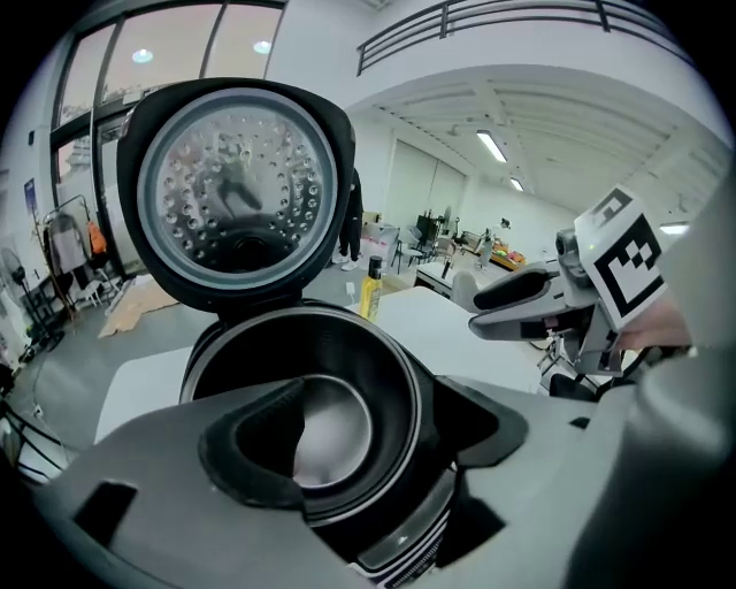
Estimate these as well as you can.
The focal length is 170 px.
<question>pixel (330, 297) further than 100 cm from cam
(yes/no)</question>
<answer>Yes.</answer>
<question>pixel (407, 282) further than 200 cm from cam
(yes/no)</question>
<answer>Yes.</answer>
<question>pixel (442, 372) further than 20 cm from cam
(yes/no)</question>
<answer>Yes.</answer>
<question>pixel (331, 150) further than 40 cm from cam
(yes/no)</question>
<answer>No.</answer>
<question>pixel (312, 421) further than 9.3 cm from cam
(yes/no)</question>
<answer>Yes.</answer>
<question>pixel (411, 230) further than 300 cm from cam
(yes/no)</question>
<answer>Yes.</answer>
